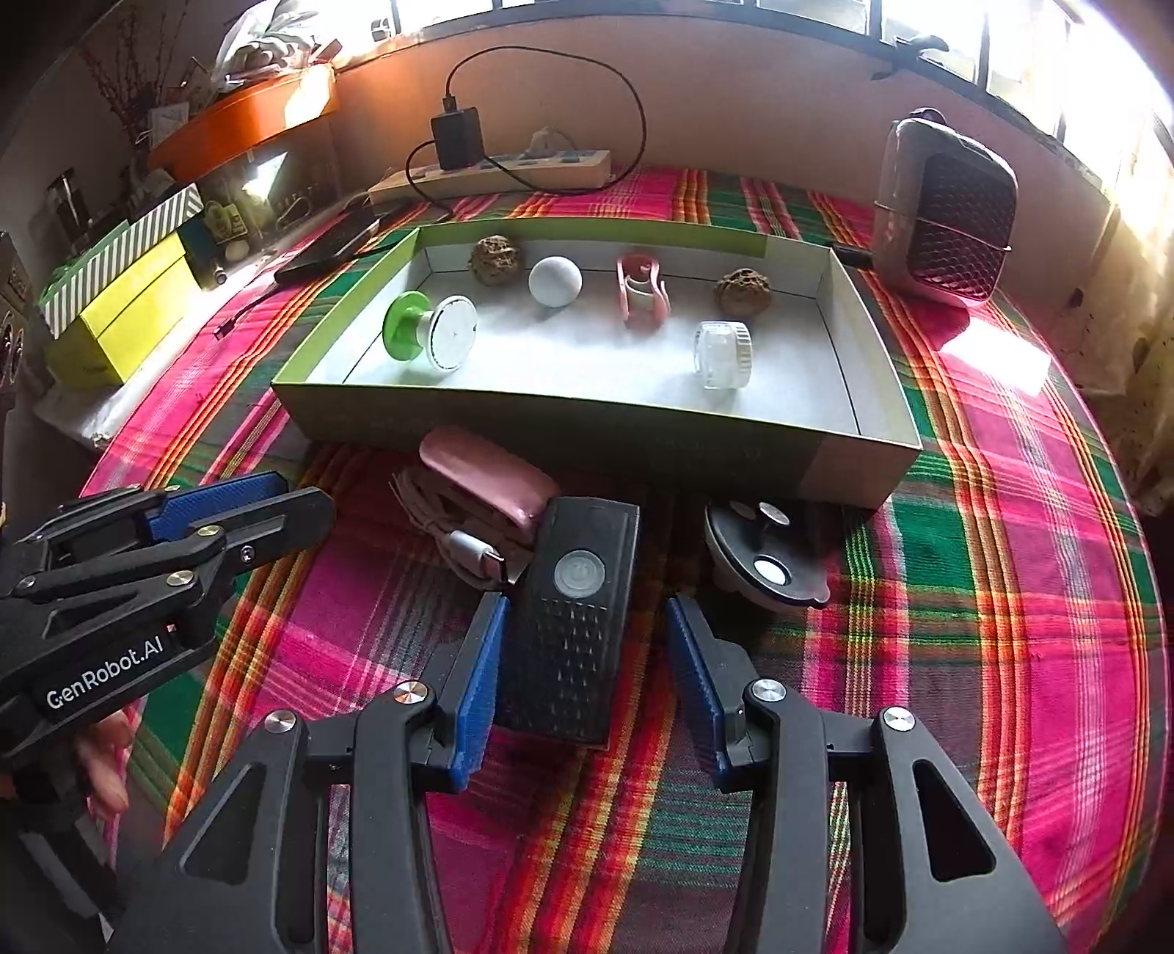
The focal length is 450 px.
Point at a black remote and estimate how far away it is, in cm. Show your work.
Pixel: (573, 624)
Opposite edges: (513, 609), (623, 627)
Size in the image = sqrt((623 - 513)^2 + (627 - 609)^2) = 111 px
Actual size: about 2.8 cm
Distance from the camera = focal length * actual size / size in the image = 450 * 2.8 / 111 = 11.4 cm
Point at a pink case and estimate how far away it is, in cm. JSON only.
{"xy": [483, 473], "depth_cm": 13.1}
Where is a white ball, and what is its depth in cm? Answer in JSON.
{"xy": [555, 281], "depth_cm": 20.5}
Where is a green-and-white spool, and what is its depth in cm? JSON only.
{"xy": [430, 335], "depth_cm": 16.8}
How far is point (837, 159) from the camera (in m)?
0.337
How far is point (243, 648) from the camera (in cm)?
12.3
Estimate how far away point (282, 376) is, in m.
0.152
